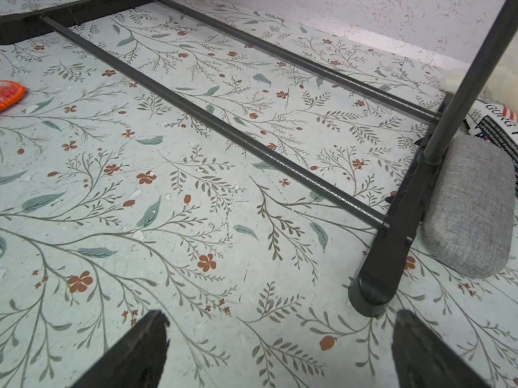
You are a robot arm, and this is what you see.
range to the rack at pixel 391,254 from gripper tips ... 0.139 m
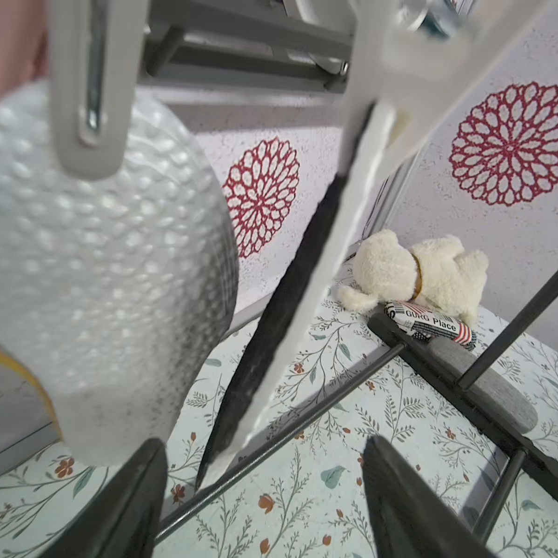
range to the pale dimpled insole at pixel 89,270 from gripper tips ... 0.072 m
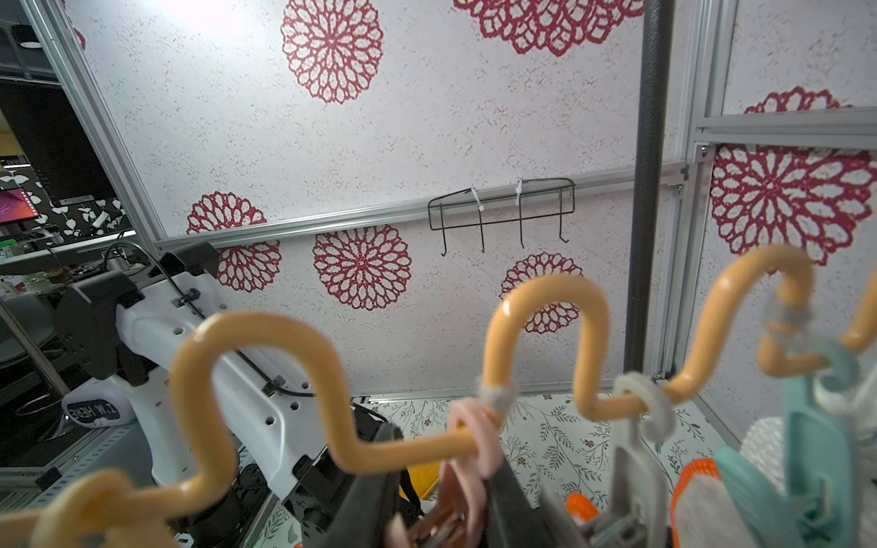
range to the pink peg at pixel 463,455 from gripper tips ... 0.022 m
